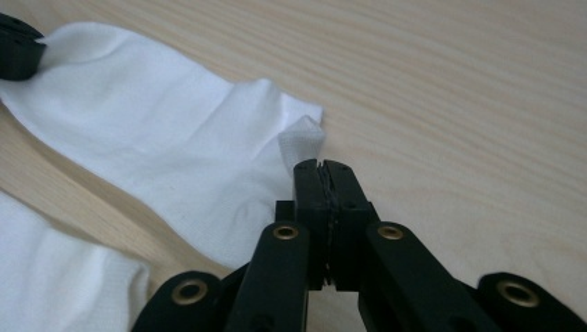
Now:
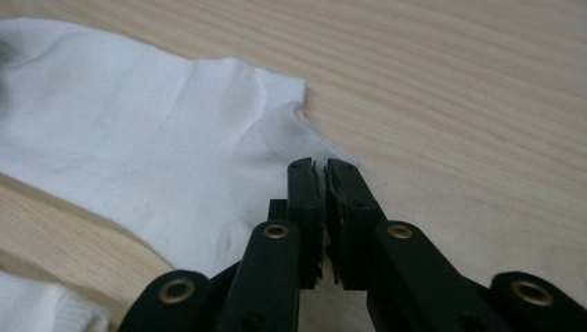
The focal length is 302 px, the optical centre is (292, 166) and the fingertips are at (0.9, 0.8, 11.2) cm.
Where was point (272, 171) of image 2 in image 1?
[284, 172]
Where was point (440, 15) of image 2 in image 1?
[429, 41]
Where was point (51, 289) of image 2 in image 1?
[98, 250]
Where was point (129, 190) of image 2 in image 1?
[158, 173]
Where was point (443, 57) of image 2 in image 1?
[430, 76]
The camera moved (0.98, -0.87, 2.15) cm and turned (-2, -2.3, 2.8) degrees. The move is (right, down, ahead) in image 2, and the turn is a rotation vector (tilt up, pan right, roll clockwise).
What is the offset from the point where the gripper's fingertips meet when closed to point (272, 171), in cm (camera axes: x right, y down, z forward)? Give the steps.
Same point in image 1: (284, 172)
Lens distortion: small
With the camera's turn undone = (284, 172) rotated by (2, 2.3, -2.8) degrees = (296, 162)
Parallax in x = 296 − 272 = 24 px
Pixels from centre = 296 − 292 = 4 px
Depth = (focal length × move right − pixels from centre × move ahead) ÷ parallax = (302 × 0.98 − 4 × 2.15) ÷ 24 = (295.96 − 8.6) ÷ 24 = 287.36 ÷ 24 = 12.0 cm
Right of the camera = (x − centre x) × depth ÷ focal length = (272 − 292) × 12.0 ÷ 302 = -0.8 cm
Down from the camera = (y − centre y) × depth ÷ focal length = (171 − 166) × 12.0 ÷ 302 = 0.2 cm
Offset = (right, down, depth) − fingertips = (-0.8, 0.2, 12.0) − (0.9, 0.8, 11.2) = (-1.7, -0.6, 0.8) cm
If I closed now, would that point be between the fingertips? maybe
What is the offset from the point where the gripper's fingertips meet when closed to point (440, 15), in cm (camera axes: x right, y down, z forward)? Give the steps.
Same point in image 1: (429, 41)
Lens distortion: small
With the camera's turn undone = (429, 41) rotated by (2, 2.3, -2.8) degrees = (439, 19)
Parallax in y = 19 − 15 = 4 px, too small to triangulate
Estimated depth ≈ 16.2 cm
Right of the camera ≈ 8.1 cm
Down from the camera ≈ -8.2 cm
Offset = (right, down, depth) − fingertips = (8.1, -8.2, 16.2) − (0.9, 0.8, 11.2) = (7.2, -9.0, 5.0) cm
If I closed now, would that point be between the fingertips? no
